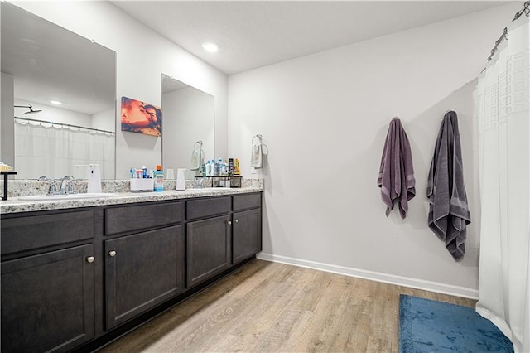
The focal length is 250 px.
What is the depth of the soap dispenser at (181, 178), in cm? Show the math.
Opposite edges: (181, 168), (180, 190)
Real span: about 22.9 cm
Apparent span = sqrt((181 - 180)^2 + (190 - 168)^2) = 22 px
Depth = focal length * real span / apparent span = 250 * 22.9 / 22 = 260.2 cm
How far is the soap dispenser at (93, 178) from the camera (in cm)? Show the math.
Opposite edges: (94, 164), (94, 193)
Real span: about 21.7 cm
Apparent span = 193 - 164 = 29 px
Depth = focal length * real span / apparent span = 250 * 21.7 / 29 = 187.1 cm
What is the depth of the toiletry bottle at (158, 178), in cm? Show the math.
Opposite edges: (158, 165), (158, 191)
Real span: about 24.3 cm
Apparent span = 191 - 165 = 26 px
Depth = focal length * real span / apparent span = 250 * 24.3 / 26 = 233.7 cm
